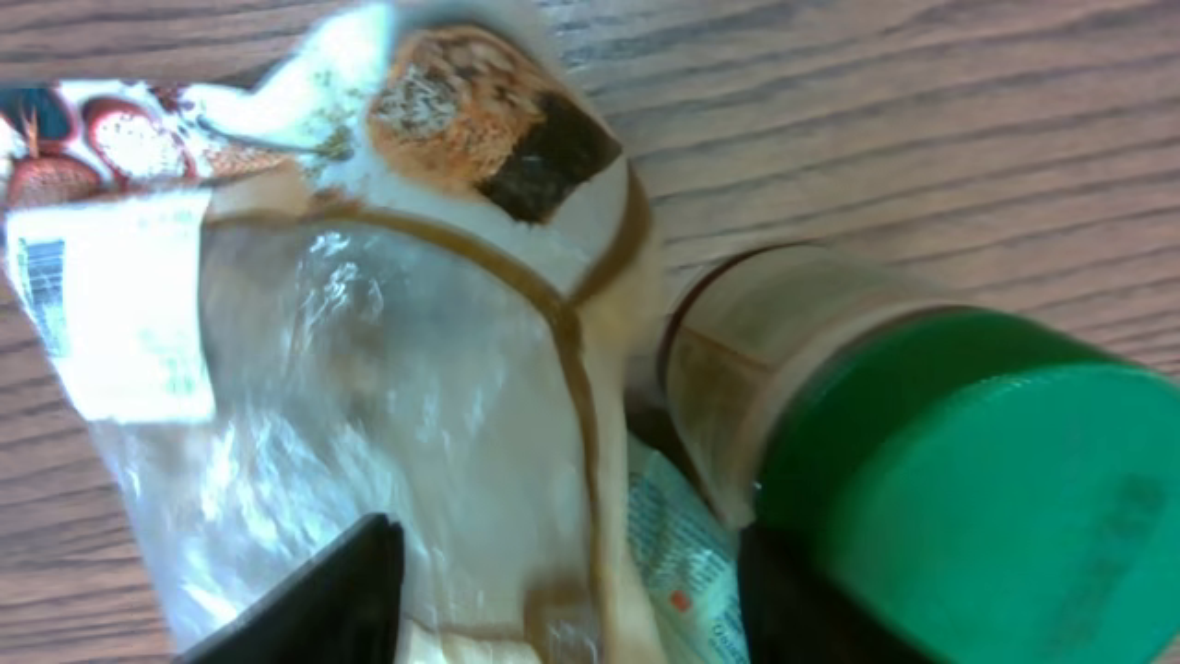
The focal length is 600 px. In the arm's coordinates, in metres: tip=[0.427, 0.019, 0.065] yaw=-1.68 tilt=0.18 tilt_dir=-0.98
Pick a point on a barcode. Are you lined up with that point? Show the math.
Barcode: at (34, 251)
Going straight down, the gripper lands at: (550, 379)
Offset right in the image ≈ -0.104 m
Offset up in the image ≈ 0.040 m
Image right, in the arm's axes = (cos(yaw), sin(yaw)) = (cos(-1.68), sin(-1.68)) = (-0.109, -0.994)
Image up, in the arm's axes = (-sin(yaw), cos(yaw)) = (0.994, -0.109)
Move = offset right · image right + offset up · image up = -0.104 · (-0.109, -0.994) + 0.040 · (0.994, -0.109) = (0.051, 0.099) m
Target = tip + move = (0.427, 0.019) + (0.051, 0.099) = (0.478, 0.118) m
Distance to move = √(0.051² + 0.099²) = 0.111 m
Lined up (within 0.02 m)? 0.111 ≥ 0.02, so no
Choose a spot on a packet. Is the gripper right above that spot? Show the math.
Packet: at (428, 275)
Going straight down, the gripper lands at: (550, 379)
Offset right in the image ≈ -0.026 m
Offset up in the image ≈ 0.035 m
Image right, in the arm's axes = (cos(yaw), sin(yaw)) = (cos(-1.68), sin(-1.68)) = (-0.109, -0.994)
Image up, in the arm's axes = (-sin(yaw), cos(yaw)) = (0.994, -0.109)
Move = offset right · image right + offset up · image up = -0.026 · (-0.109, -0.994) + 0.035 · (0.994, -0.109) = (0.038, 0.022) m
Target = tip + move = (0.427, 0.019) + (0.038, 0.022) = (0.465, 0.041) m
Distance to move = √(0.038² + 0.022²) = 0.044 m
Lined up (within 0.02 m)? 0.044 ≥ 0.02, so no
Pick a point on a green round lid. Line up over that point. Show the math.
Green round lid: at (968, 478)
Going straight down, the gripper lands at: (550, 379)
Offset right in the image ≈ 0.052 m
Offset up in the image ≈ 0.017 m (measured parallel to the ground, though from here the point appears below the landing spot)
Image right, in the arm's axes = (cos(yaw), sin(yaw)) = (cos(-1.68), sin(-1.68)) = (-0.109, -0.994)
Image up, in the arm's axes = (-sin(yaw), cos(yaw)) = (0.994, -0.109)
Move = offset right · image right + offset up · image up = 0.052 · (-0.109, -0.994) + 0.017 · (0.994, -0.109) = (0.011, -0.054) m
Target = tip + move = (0.427, 0.019) + (0.011, -0.054) = (0.438, -0.035) m
Distance to move = √(0.011² + (-0.054)²) = 0.055 m
Lined up already (within 0.02 m)? 0.055 ≥ 0.02, so no
